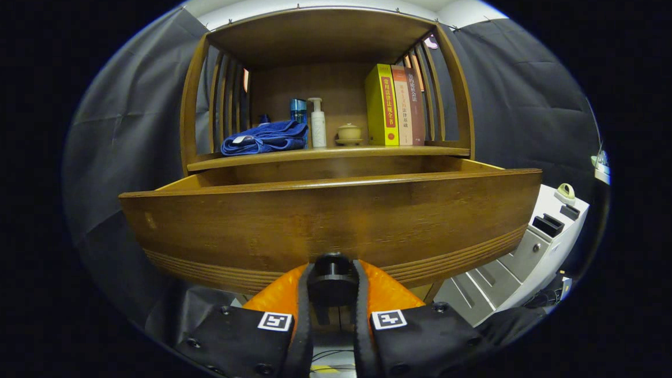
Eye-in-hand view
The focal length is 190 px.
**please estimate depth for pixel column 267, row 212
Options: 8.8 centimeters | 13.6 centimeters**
13.6 centimeters

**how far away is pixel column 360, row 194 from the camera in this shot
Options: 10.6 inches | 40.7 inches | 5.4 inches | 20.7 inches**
5.4 inches

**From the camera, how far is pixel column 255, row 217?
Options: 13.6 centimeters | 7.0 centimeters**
13.6 centimeters

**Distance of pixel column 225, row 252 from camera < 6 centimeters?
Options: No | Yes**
No

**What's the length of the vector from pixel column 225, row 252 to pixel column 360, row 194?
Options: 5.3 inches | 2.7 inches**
5.3 inches

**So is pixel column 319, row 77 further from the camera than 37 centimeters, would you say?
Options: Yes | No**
Yes

